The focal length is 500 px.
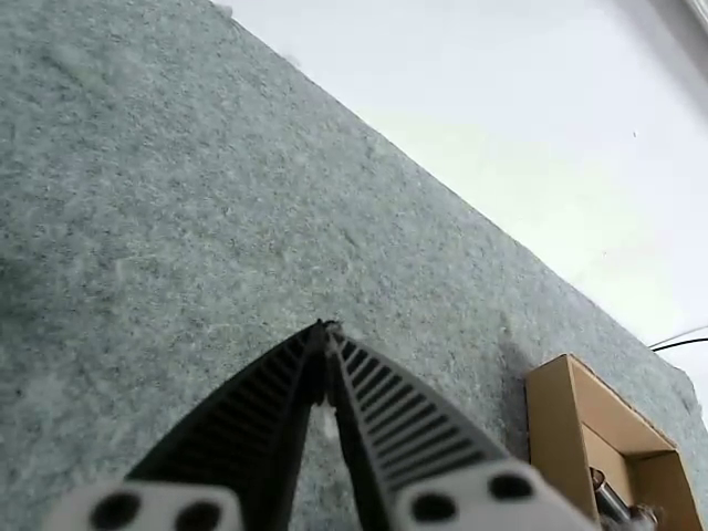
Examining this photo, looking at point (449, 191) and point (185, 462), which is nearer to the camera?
point (185, 462)

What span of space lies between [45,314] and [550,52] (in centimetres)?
40.3

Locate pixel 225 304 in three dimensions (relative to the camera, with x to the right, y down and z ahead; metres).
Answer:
(-0.061, 0.018, 0.239)

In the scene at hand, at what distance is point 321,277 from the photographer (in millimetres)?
296

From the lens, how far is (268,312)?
9.99 inches

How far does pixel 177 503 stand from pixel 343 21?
1.305ft

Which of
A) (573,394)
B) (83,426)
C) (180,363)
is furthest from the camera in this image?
(573,394)

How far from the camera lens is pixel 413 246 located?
0.388 meters

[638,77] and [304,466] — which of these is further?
[638,77]

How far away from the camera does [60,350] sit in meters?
0.180

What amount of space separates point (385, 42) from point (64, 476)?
37.0 cm

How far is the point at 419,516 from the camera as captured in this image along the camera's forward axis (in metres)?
0.069

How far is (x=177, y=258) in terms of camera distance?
235 mm

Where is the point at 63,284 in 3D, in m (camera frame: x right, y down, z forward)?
(-0.111, 0.007, 0.194)

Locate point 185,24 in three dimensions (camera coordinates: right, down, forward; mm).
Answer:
(-115, -168, 347)

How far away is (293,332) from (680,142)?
419mm

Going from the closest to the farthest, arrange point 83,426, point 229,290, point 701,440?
1. point 83,426
2. point 229,290
3. point 701,440

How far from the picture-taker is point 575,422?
1.068ft

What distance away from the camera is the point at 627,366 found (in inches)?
22.41

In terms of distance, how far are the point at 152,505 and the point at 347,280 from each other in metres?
0.244

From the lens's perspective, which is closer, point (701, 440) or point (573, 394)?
point (573, 394)

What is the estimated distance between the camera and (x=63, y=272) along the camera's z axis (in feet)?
0.643

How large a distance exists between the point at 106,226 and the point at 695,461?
63.0 cm
